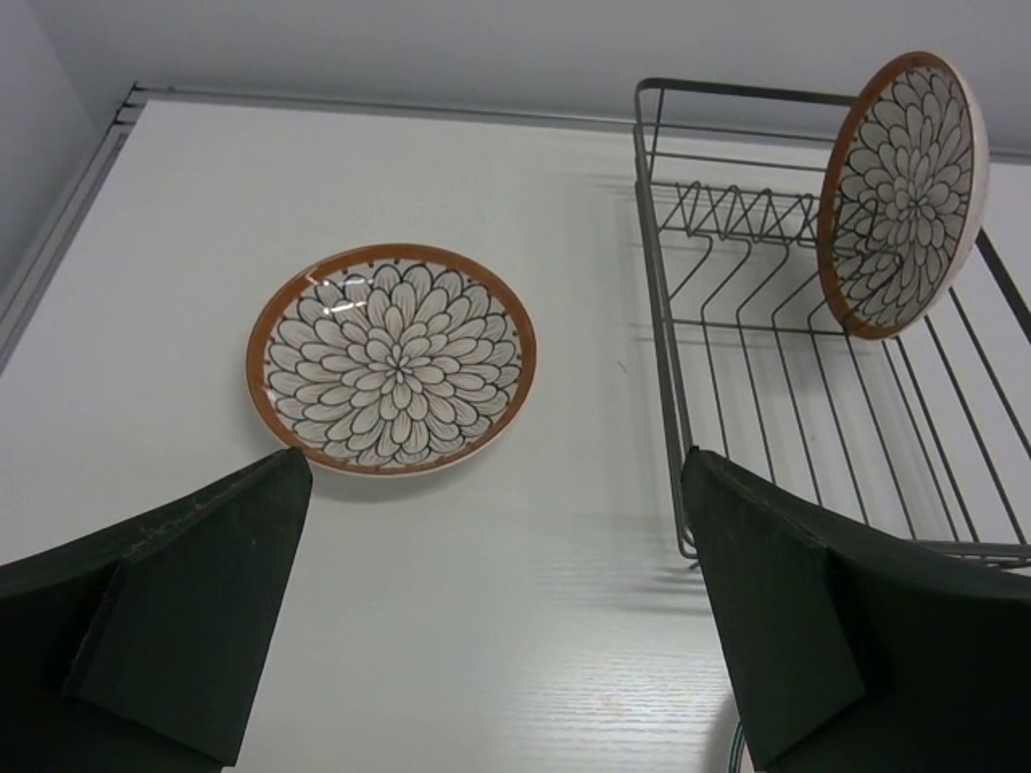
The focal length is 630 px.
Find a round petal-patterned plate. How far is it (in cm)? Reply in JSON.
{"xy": [392, 355], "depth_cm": 48.2}
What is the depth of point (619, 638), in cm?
39.1
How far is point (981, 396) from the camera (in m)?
0.518
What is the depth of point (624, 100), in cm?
72.4
